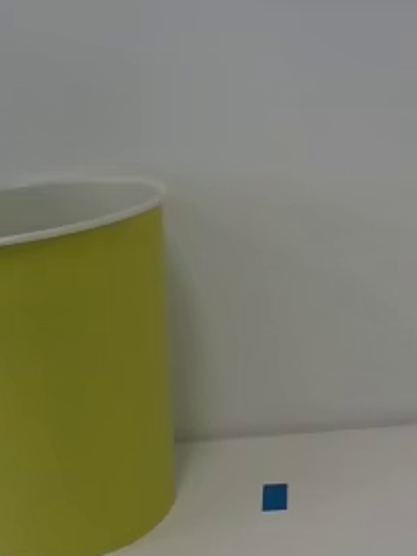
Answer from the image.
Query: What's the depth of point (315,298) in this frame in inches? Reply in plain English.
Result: I'd estimate 25.3 in.
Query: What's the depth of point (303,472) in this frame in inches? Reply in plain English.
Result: I'd estimate 24.0 in.
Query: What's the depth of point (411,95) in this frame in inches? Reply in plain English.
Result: I'd estimate 23.6 in.
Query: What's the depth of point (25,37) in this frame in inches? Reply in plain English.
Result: I'd estimate 23.6 in.
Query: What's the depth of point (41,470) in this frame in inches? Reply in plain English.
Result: I'd estimate 19.4 in.
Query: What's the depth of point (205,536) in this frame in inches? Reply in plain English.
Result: I'd estimate 21.0 in.
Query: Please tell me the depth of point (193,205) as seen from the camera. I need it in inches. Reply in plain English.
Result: Roughly 24.7 in.
